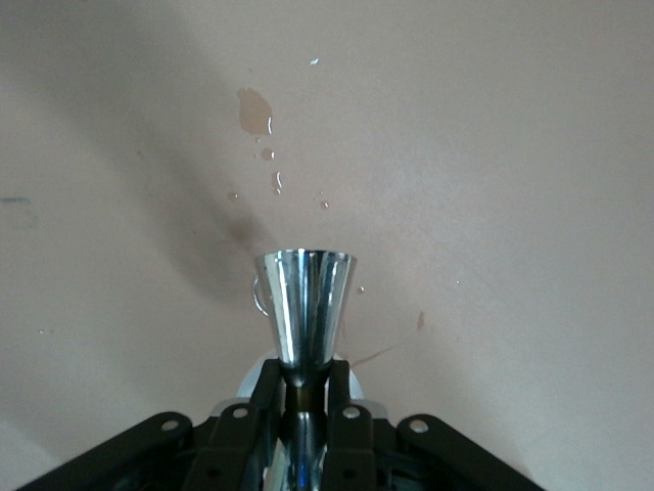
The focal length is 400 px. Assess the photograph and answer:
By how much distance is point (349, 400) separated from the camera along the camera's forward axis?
0.424 feet

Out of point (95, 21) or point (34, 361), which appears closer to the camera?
point (95, 21)

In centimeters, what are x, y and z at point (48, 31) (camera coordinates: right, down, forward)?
(-18.3, -14.2, 25.5)

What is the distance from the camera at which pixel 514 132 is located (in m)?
0.317

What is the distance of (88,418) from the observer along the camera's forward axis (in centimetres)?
39.3

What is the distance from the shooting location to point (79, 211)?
1.003 ft

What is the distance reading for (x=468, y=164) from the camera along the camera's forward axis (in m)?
0.324

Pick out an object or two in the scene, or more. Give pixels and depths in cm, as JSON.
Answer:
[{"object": "shiny metal jigger", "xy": [305, 297], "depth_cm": 14.0}]

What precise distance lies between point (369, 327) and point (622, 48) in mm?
305

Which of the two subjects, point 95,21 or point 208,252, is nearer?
point 95,21

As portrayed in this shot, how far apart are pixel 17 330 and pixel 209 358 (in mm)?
165

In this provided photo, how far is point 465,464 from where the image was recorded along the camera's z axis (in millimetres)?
94

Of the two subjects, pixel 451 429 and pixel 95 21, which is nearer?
pixel 451 429

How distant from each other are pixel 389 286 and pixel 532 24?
23.3cm

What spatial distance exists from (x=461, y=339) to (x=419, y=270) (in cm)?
9.7

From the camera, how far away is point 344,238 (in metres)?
0.340

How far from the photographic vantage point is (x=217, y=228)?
324 mm

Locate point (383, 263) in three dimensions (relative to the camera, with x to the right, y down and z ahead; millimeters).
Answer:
(48, 12, 355)
